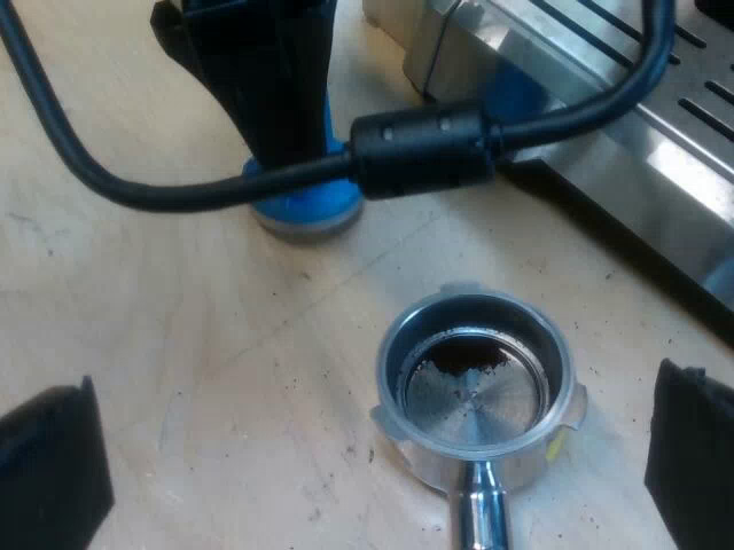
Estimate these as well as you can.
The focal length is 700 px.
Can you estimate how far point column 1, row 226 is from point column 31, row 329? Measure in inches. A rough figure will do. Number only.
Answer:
2
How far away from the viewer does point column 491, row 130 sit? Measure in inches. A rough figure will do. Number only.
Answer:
6
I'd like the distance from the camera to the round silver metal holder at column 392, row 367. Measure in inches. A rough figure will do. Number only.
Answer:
9
